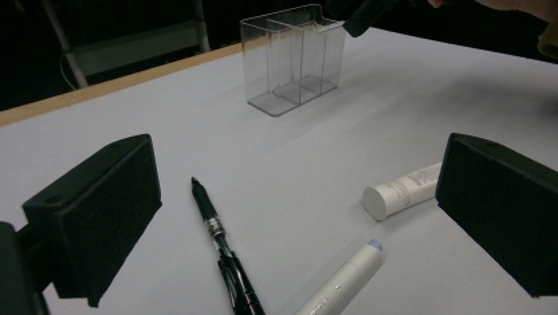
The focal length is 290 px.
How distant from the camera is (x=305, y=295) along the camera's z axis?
18.4 centimetres

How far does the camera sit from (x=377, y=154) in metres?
0.298

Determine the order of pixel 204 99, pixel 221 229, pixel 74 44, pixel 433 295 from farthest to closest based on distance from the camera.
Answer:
1. pixel 74 44
2. pixel 204 99
3. pixel 221 229
4. pixel 433 295

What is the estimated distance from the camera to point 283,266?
0.657 feet

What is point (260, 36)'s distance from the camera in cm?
32.6

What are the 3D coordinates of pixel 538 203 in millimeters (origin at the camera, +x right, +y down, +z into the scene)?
(55, 10, 62)

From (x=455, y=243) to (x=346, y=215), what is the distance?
7.9 centimetres

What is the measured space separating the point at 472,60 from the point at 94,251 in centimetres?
61.0

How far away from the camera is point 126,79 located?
19.77 inches

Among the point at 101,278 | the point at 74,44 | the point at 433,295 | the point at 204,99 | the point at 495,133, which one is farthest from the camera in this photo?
the point at 74,44

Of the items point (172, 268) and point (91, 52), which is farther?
point (91, 52)

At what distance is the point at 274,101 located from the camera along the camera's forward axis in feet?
1.243

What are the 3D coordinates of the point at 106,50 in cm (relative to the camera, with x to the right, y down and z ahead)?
(-91.0, -56.7, 150.6)

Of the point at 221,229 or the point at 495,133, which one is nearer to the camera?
the point at 221,229

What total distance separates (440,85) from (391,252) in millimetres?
322

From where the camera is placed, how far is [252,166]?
0.287m

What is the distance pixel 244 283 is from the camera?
0.184 metres

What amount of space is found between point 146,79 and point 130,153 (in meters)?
0.487

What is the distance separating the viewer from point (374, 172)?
0.277m

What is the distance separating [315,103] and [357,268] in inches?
9.95

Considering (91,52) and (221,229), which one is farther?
(91,52)

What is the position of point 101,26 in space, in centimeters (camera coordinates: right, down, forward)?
(-94.5, -69.9, 151.4)

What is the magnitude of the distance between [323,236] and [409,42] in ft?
1.801
